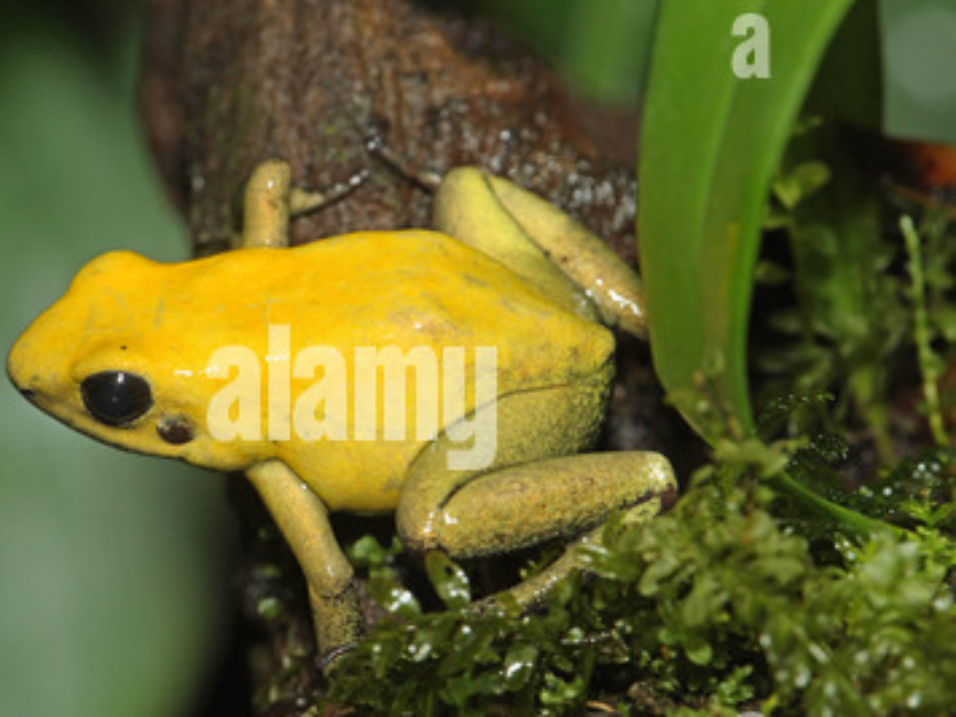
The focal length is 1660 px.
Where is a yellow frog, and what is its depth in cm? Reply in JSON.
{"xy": [369, 323], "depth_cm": 10.0}
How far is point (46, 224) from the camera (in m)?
0.118
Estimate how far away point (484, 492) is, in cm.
9.9
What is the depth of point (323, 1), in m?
0.116
